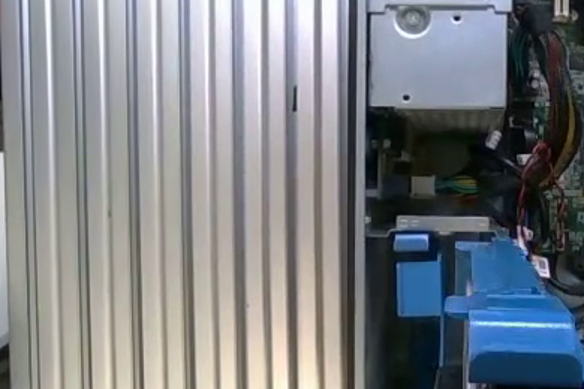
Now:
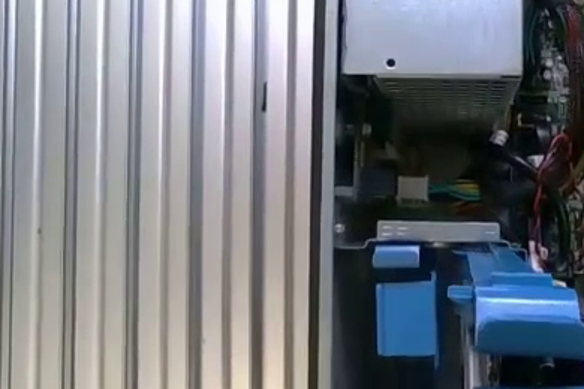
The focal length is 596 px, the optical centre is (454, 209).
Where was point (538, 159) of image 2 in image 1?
[524, 158]
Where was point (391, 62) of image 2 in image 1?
[406, 97]
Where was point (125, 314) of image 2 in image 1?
[182, 283]
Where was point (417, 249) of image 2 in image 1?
[426, 237]
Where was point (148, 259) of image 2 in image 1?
[201, 237]
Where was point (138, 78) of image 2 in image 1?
[188, 83]
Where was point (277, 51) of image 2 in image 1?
[305, 60]
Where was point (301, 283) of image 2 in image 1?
[328, 257]
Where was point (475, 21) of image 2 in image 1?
[470, 65]
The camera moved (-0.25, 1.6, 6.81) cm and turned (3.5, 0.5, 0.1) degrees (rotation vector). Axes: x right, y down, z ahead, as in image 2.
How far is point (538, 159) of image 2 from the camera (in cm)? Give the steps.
In image 1: (524, 158)
Lens distortion: small
With the camera's turn undone = (524, 158) rotated by (-3.5, -0.5, -0.1) degrees = (518, 194)
Shift in y = 194 - 159 = 35 px
Pixels from centre = 194 - 209 = -15 px
Depth = (focal length * move down - pixels from centre * move ahead) / shift = (596 * 1.6 - (-15) * 6.81) / 35 = (953.6 - (-102.15)) / 35 = 1055.75 / 35 = 30.2 cm
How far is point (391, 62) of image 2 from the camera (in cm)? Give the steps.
In image 1: (406, 97)
Lens distortion: small
With the camera's turn undone = (406, 97) rotated by (-3.5, -0.5, -0.1) degrees = (401, 134)
Shift in y = 134 - 62 = 72 px
Pixels from centre = 134 - 209 = -75 px
Depth = (focal length * move down - pixels from centre * move ahead) / shift = (596 * 1.6 - (-75) * 6.81) / 72 = (953.6 - (-510.75)) / 72 = 1464.35 / 72 = 20.3 cm
